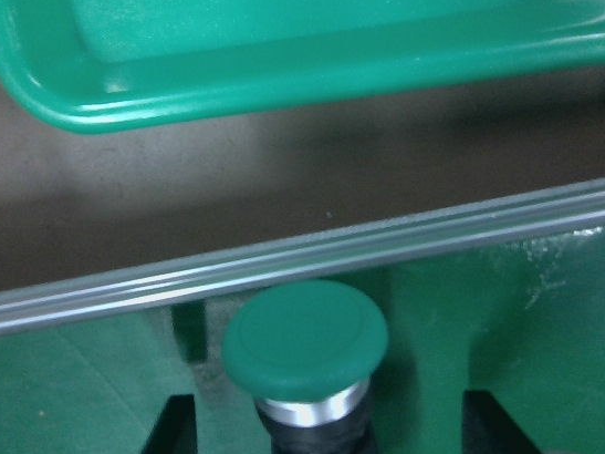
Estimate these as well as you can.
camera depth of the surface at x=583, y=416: 16 cm
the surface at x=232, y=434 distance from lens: 16 cm
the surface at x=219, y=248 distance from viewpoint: 21 cm
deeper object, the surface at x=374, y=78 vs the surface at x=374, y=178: The surface at x=374, y=178
